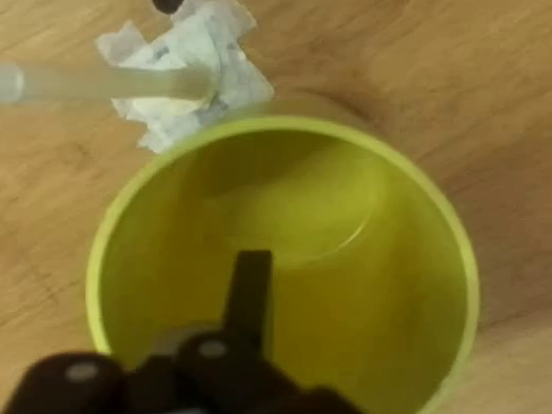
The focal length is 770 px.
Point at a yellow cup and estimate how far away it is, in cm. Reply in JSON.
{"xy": [283, 182], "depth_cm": 22.9}
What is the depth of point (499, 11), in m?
0.216
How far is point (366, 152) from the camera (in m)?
0.223
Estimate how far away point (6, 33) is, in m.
0.220
